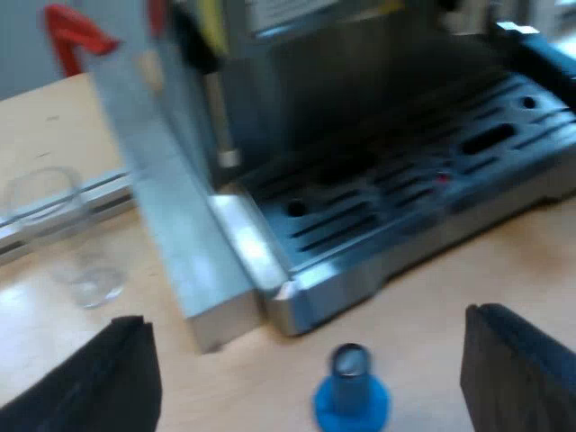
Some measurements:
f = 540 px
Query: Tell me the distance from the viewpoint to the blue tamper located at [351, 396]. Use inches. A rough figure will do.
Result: Approximately 13 inches.
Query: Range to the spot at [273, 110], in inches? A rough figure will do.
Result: The spot at [273, 110] sits about 17 inches away.
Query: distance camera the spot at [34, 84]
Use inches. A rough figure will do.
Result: About 43 inches from the camera.
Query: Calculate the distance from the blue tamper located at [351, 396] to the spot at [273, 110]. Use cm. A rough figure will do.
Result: Best guess: 22 centimeters.
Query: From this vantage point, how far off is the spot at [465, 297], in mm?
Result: Roughly 419 millimeters.
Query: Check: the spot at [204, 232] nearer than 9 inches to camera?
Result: no
